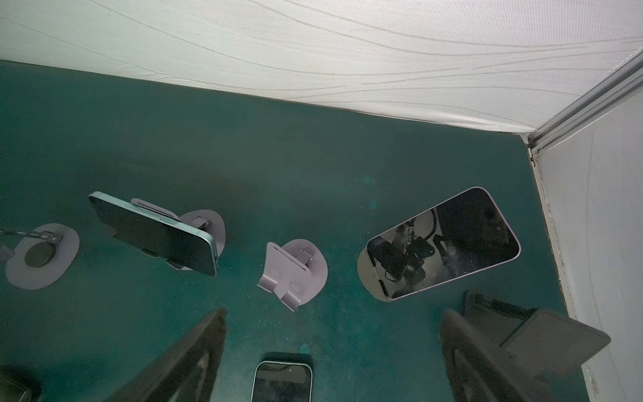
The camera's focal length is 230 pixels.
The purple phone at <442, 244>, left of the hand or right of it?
Right.

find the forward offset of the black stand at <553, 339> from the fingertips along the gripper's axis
About 8 centimeters.

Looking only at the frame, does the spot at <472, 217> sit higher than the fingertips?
Yes.

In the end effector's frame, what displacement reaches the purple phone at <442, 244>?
12 centimeters right; 7 centimeters down; 13 centimeters forward.

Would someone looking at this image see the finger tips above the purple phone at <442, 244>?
No.

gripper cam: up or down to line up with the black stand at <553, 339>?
Down.

